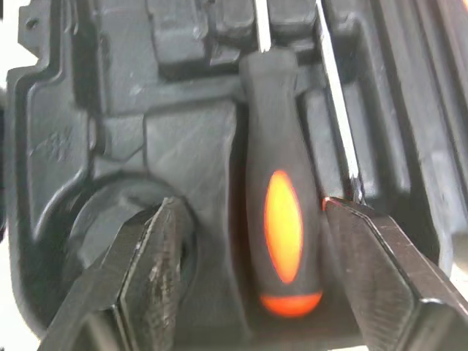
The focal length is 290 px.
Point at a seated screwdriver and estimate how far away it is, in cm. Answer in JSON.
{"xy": [278, 131], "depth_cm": 9.7}
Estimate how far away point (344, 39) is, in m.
0.110
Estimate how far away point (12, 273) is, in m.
0.093
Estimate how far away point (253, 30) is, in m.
0.112
